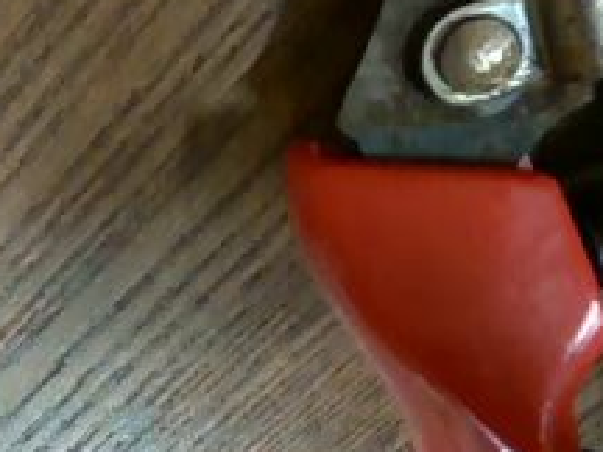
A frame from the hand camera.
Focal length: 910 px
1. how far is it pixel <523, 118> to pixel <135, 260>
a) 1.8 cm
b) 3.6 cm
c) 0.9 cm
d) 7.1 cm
b) 3.6 cm
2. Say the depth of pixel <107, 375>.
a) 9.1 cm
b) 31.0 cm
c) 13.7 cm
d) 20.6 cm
a) 9.1 cm
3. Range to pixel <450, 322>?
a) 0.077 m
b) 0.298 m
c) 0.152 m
a) 0.077 m
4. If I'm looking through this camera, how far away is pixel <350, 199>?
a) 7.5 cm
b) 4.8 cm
a) 7.5 cm
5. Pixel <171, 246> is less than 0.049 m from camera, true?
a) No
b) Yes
a) No
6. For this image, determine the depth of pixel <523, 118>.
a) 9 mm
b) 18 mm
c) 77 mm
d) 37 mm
c) 77 mm
